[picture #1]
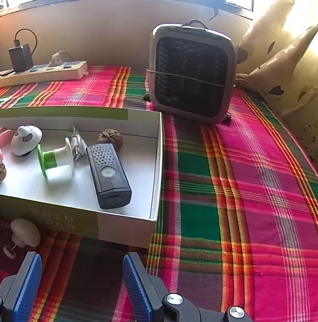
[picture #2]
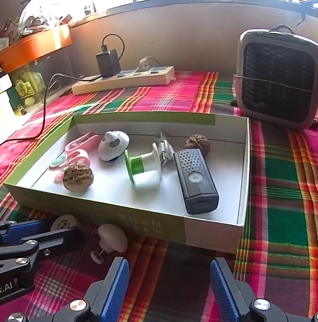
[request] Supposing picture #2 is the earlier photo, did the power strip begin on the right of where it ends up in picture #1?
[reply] Yes
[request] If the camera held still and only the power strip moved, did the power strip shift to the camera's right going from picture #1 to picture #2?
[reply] Yes
